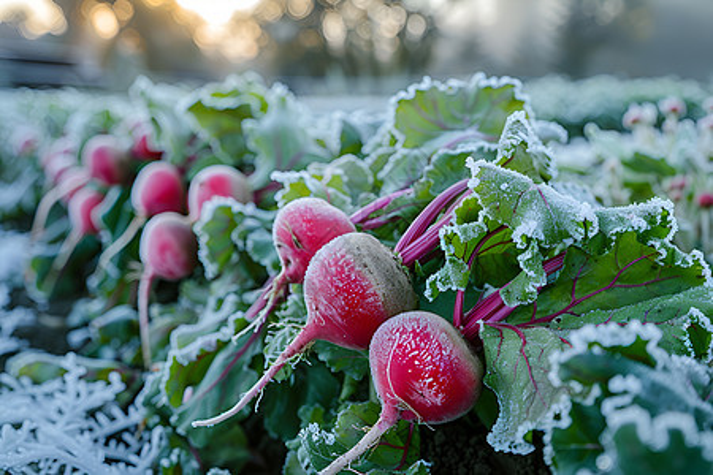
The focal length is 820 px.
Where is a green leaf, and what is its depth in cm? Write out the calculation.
Location: (455, 111)
Edge pixels: (393, 124), (523, 98)
Apparent size = √((523 - 393)² + (124 - 98)²) = 133 px
Actual size ≈ 5.7 cm
Distance = focal length × actual size / apparent size = 820 × 5.7 / 133 = 35.1 cm
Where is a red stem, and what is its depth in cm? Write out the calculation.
Location: (430, 214)
Edge pixels: (395, 252), (465, 179)
Apparent size = √((465 - 395)² + (252 - 179)²) = 101 px
Actual size ≈ 3.8 cm
Distance = focal length × actual size / apparent size = 820 × 3.8 / 101 = 30.9 cm
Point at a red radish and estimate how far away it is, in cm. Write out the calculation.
Location: (343, 301)
Edge pixels: (194, 426), (392, 252)
Apparent size = √((392 - 194)² + (426 - 252)²) = 264 px
Actual size ≈ 9.2 cm
Distance = focal length × actual size / apparent size = 820 × 9.2 / 264 = 28.6 cm
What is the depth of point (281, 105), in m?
0.442
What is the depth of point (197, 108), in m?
0.480
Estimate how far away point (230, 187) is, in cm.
42.9
